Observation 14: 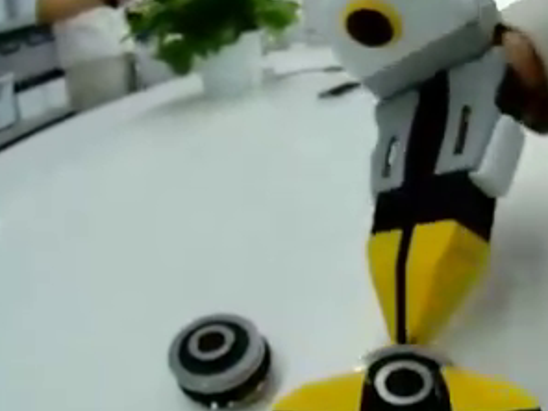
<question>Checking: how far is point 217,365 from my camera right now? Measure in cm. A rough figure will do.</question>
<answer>14cm</answer>
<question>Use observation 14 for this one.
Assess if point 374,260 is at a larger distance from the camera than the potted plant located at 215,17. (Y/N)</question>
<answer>N</answer>
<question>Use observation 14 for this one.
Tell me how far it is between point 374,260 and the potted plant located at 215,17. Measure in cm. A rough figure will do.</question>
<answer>68cm</answer>
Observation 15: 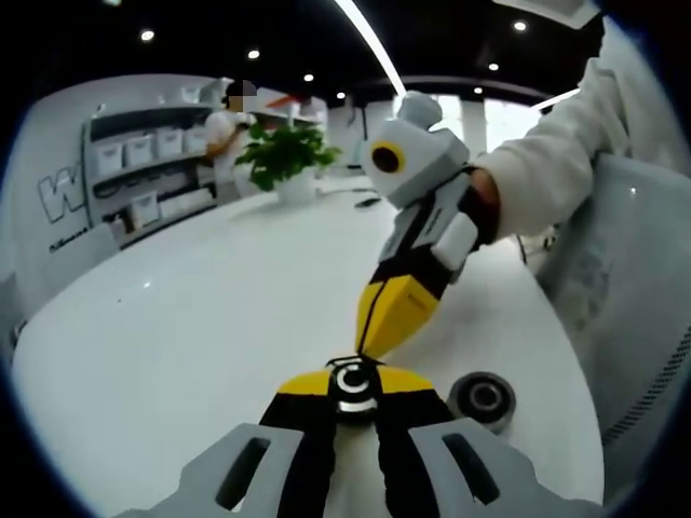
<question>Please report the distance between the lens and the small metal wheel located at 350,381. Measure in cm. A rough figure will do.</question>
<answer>12cm</answer>
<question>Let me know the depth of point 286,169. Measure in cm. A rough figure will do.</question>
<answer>67cm</answer>
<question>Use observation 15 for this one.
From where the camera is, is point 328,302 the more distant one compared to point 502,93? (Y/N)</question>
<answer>N</answer>
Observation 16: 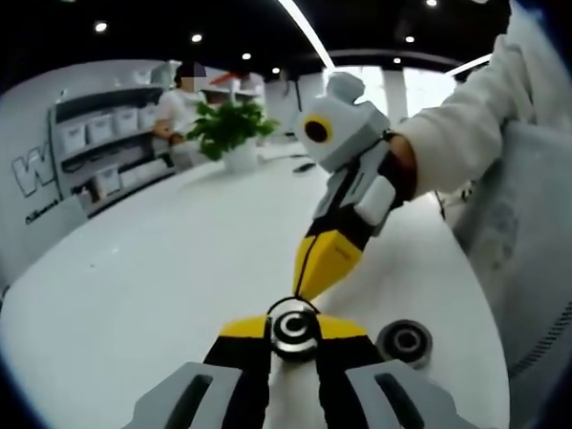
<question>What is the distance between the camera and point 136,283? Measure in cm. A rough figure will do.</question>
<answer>21cm</answer>
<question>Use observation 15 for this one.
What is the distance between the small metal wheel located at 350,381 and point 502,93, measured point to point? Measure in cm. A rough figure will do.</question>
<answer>582cm</answer>
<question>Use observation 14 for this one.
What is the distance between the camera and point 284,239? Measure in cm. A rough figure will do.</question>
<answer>25cm</answer>
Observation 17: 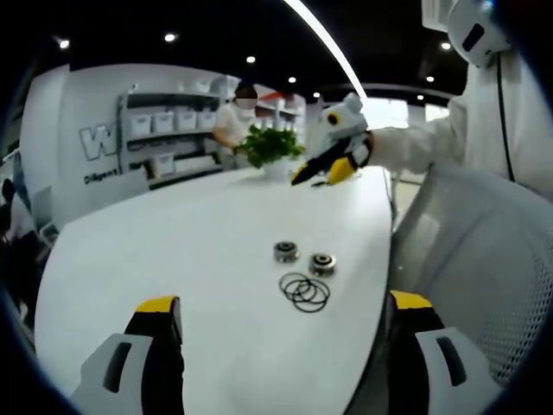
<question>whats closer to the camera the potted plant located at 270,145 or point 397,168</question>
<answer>point 397,168</answer>
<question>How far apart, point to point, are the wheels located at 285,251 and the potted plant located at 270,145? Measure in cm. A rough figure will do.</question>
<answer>71cm</answer>
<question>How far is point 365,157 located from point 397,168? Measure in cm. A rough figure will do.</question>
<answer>8cm</answer>
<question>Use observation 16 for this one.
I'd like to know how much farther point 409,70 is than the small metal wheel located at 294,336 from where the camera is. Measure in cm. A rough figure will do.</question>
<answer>321cm</answer>
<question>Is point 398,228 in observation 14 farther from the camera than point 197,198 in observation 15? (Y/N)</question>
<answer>N</answer>
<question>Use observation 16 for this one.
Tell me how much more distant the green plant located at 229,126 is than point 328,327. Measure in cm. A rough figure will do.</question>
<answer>57cm</answer>
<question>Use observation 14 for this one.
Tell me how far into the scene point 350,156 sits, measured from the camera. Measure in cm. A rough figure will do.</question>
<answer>37cm</answer>
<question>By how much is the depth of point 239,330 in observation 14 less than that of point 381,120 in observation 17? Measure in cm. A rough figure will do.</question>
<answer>385cm</answer>
